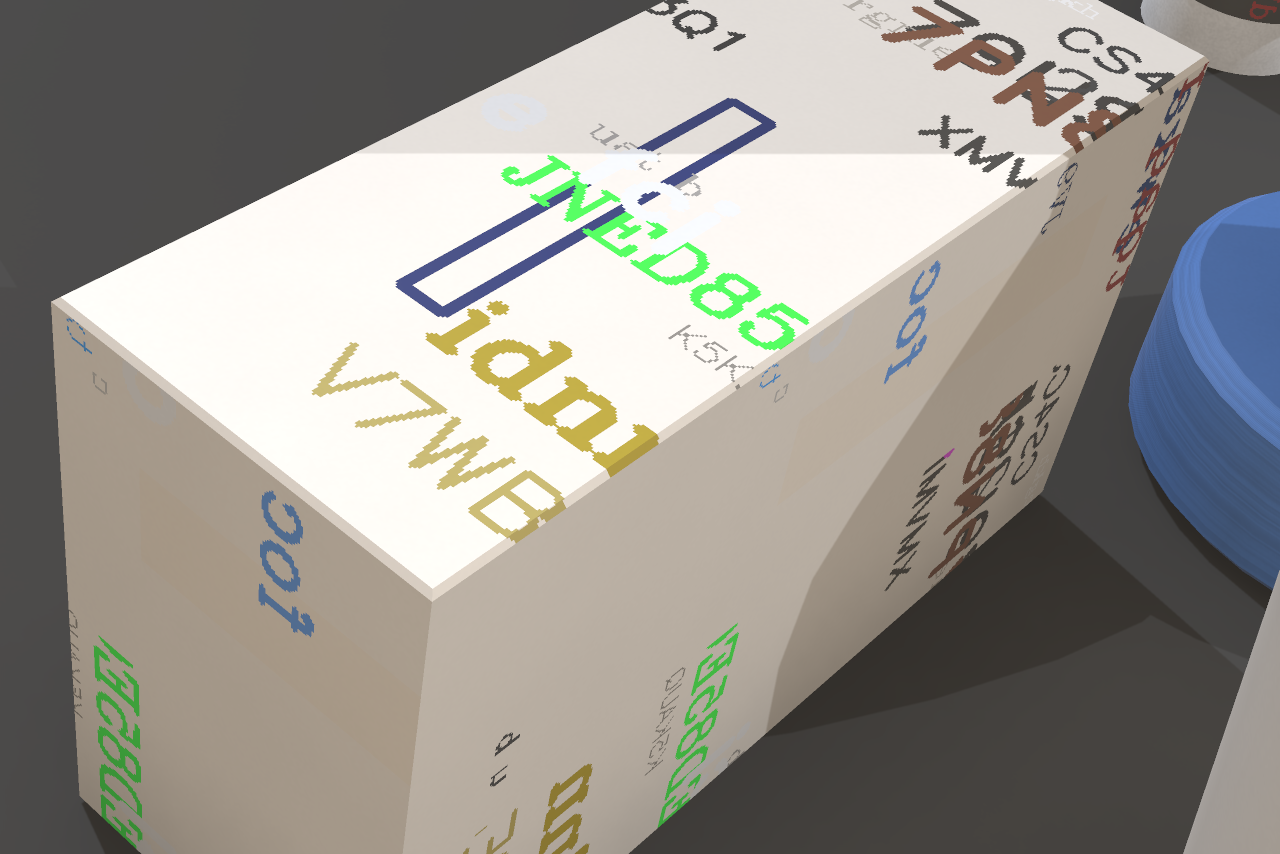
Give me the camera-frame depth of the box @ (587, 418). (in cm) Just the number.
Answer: 24.1
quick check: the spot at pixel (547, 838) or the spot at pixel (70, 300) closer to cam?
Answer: spot at pixel (70, 300)
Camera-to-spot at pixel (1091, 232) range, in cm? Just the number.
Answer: 32.5
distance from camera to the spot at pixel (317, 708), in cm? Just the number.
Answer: 24.5
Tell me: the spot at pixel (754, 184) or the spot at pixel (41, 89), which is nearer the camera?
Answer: spot at pixel (754, 184)
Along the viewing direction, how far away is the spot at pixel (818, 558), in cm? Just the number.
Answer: 30.8
